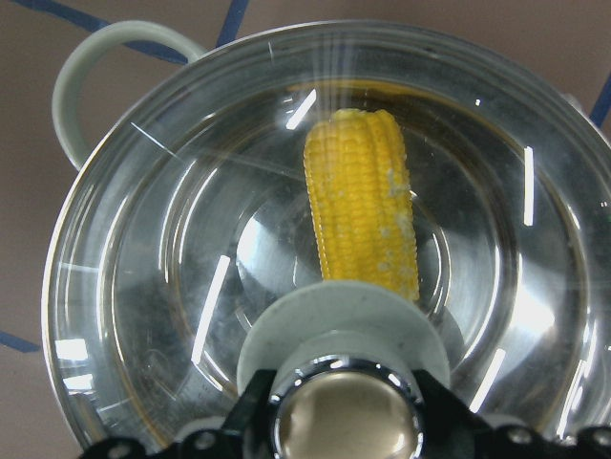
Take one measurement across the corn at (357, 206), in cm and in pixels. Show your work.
Actual size ≈ 4.9 cm
Edges: (311, 211), (411, 201)
Size in pixels = √((411 − 311)² + (211 − 201)²) = 100 px
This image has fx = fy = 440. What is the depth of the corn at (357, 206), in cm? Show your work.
Distance from the camera = focal length × actual size ÷ size in pixels = 440 × 4.9 ÷ 100 = 21.6 cm
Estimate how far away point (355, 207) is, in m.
0.21
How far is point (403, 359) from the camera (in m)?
0.14
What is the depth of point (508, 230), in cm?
23.3
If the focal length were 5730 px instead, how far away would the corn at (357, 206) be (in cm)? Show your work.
Distance from the camera = focal length × actual size ÷ size in pixels = 5730 × 4.9 ÷ 100 = 280.8 cm
